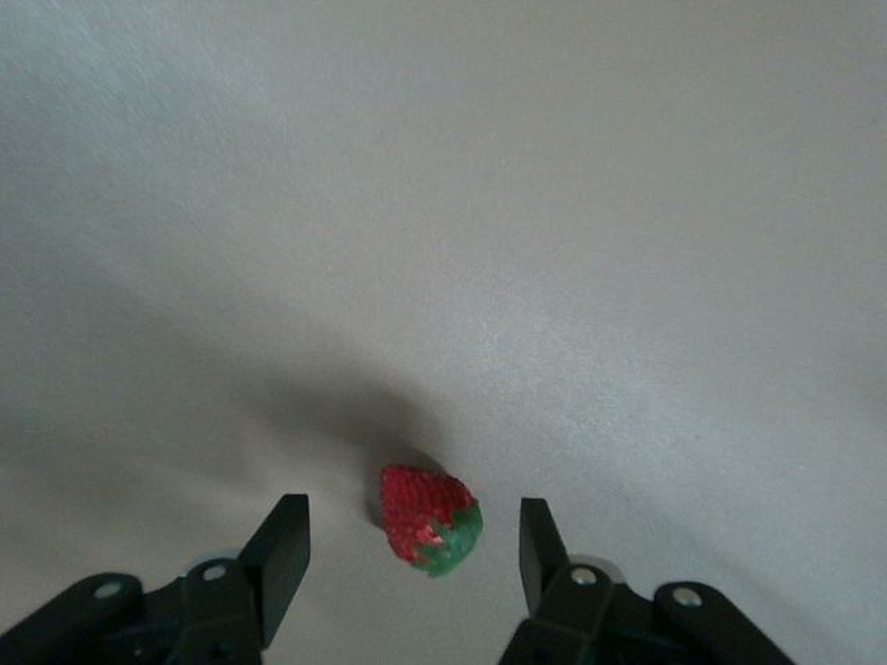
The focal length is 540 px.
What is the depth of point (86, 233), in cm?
16.0
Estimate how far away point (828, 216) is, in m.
0.208
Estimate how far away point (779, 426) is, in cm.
21.6
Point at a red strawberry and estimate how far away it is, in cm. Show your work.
Location: (433, 520)
Edge pixels: (431, 471), (431, 575)
Span in the image = 575 - 471 = 104 px
Actual span ≈ 3.2 cm
Distance = focal length × actual span / span in the image = 540 × 3.2 / 104 = 16.6 cm
